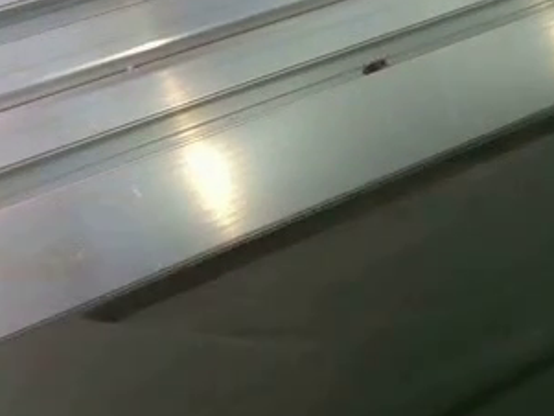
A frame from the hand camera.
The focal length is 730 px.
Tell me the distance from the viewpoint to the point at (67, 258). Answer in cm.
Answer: About 18.9 cm
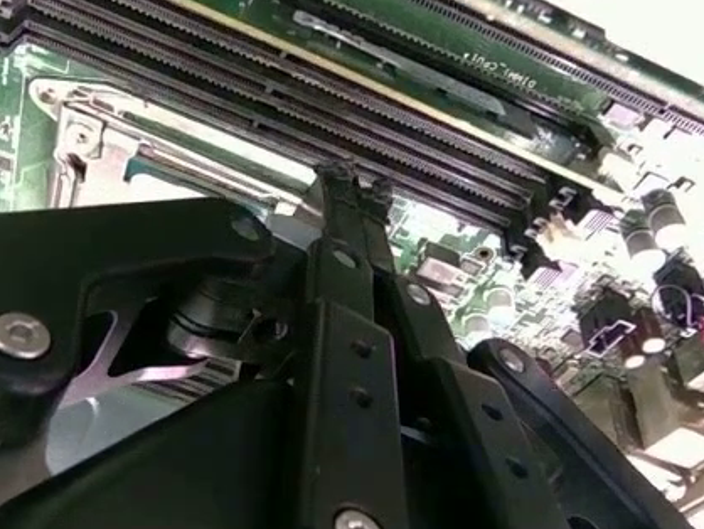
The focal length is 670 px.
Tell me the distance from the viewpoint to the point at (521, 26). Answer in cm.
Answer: About 7.5 cm
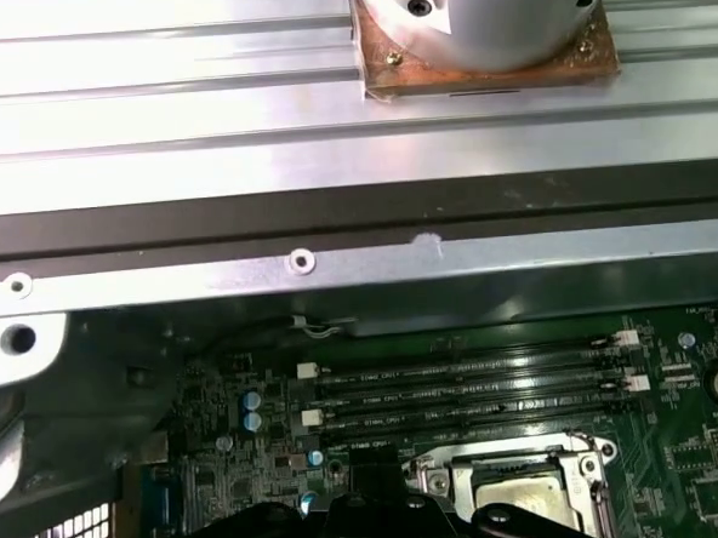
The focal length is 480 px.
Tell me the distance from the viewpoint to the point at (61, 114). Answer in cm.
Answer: About 27.5 cm
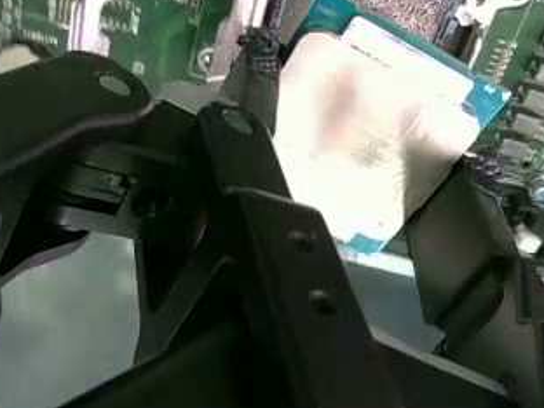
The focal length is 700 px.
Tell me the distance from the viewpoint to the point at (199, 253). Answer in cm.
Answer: About 9.5 cm
